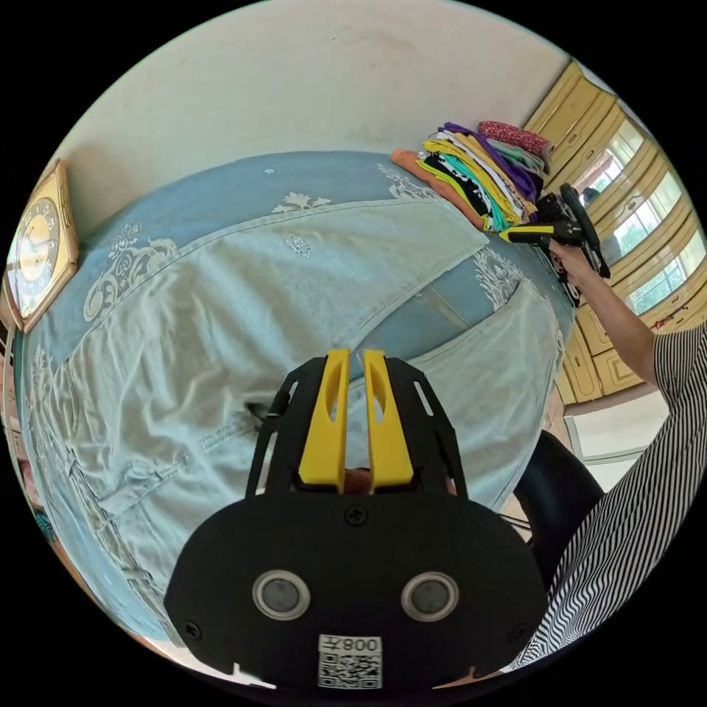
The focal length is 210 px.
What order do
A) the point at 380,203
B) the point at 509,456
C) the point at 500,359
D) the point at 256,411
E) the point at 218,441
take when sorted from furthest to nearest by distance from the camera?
the point at 380,203 > the point at 500,359 > the point at 509,456 > the point at 256,411 > the point at 218,441

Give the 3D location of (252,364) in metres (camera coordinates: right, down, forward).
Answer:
(-0.104, 0.004, 0.190)

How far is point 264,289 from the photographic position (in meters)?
0.217

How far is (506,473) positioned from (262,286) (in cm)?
40.5

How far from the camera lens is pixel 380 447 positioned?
0.231 ft

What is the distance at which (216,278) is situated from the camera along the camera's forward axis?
0.221 meters

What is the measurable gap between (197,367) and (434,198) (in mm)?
648

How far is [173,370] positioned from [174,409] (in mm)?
39

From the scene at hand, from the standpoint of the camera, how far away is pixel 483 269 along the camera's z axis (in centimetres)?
37.8

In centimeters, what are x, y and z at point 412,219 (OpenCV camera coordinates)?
(11.7, -29.4, 36.7)

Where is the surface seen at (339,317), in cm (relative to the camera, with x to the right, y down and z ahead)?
(-2.1, -5.0, 24.0)

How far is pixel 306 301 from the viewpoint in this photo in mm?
231

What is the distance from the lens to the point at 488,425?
9.53 inches

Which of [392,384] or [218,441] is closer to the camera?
[392,384]

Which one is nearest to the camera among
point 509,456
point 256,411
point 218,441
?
point 218,441

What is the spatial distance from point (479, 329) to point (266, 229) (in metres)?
0.378

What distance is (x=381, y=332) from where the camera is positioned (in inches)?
9.97

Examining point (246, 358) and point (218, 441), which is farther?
point (246, 358)

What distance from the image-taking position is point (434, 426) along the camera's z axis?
0.077m

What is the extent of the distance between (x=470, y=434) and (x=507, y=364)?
152 mm

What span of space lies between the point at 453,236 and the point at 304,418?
0.485 meters

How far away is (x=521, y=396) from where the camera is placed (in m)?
0.277
